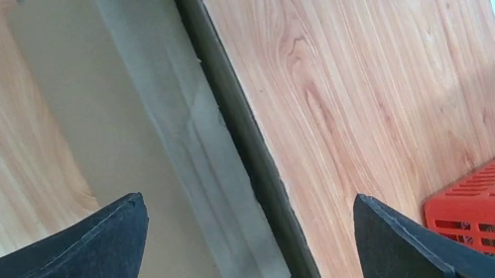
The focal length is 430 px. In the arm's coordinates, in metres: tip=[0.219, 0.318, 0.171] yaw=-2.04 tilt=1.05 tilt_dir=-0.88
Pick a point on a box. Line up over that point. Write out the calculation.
Box: at (112, 25)
Going straight down, the gripper lands at: (202, 201)
Error right in the picture ~ -0.036 m
Error up in the picture ~ 0.066 m
Picture right, in the arm's axes = (cos(yaw), sin(yaw)) = (cos(-2.04), sin(-2.04)) = (-0.452, -0.892)
Picture up, in the arm's axes = (-sin(yaw), cos(yaw)) = (0.892, -0.452)
Move = error right * picture right + error up * picture up = -0.036 * (-0.452, -0.892) + 0.066 * (0.892, -0.452) = (0.075, 0.002) m
Goal = tip + move = (0.219, 0.318) + (0.075, 0.002) = (0.294, 0.320) m
Length of the move = sqrt(0.075**2 + 0.002**2) = 0.075 m
Lined up before the move (within 0.02 m)? 0.075 >= 0.02, so no
